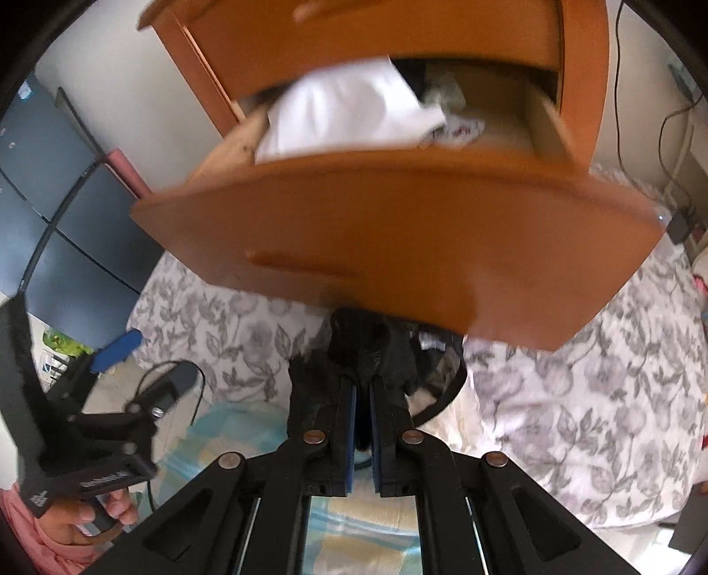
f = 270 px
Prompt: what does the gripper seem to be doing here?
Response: it seems to be handling a black cloth item, maybe to put it away in the open drawer.

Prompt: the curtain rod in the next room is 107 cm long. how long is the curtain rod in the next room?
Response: the curtain rod in the next room is 107 cm long.

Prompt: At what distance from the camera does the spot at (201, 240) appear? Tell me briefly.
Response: The spot at (201, 240) lies at roughly 7.6 inches from the camera.

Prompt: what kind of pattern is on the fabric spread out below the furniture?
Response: it's a light fabric with a grey floral and leaf pattern.

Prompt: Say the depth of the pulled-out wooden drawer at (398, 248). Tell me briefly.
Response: The pulled-out wooden drawer at (398, 248) is at a depth of 5.2 inches.

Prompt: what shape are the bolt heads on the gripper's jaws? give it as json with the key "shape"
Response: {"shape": "round"}

